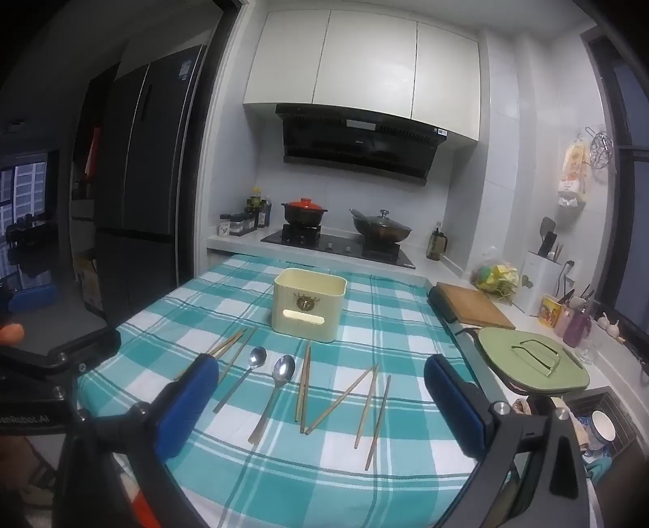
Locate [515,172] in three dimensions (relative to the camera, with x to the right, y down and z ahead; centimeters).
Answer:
(96.4, -53.6, 85.9)

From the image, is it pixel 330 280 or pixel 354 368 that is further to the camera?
pixel 330 280

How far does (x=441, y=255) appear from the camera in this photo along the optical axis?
1.392 metres

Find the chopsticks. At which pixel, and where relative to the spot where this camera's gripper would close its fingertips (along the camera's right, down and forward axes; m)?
[366,410], offset (0.079, 0.189, 0.260)

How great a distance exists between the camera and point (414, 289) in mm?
1010

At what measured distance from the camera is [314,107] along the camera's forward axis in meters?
1.031

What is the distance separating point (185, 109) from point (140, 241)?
0.743 meters

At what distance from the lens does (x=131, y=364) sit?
0.366 m

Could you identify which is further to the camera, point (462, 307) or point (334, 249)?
point (334, 249)

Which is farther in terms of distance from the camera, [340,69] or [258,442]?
[340,69]

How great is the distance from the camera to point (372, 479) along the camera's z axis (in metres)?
0.256

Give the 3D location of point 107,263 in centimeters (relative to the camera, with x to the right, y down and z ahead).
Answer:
(-141.0, -11.7, 120.7)

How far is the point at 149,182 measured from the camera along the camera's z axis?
0.996 meters

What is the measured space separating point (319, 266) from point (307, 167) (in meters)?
0.786

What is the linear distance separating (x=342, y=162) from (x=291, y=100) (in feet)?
1.603

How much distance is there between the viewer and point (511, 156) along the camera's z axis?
2.747 ft

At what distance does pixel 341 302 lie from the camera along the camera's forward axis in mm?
554

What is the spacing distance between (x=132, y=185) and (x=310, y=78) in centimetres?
110.9
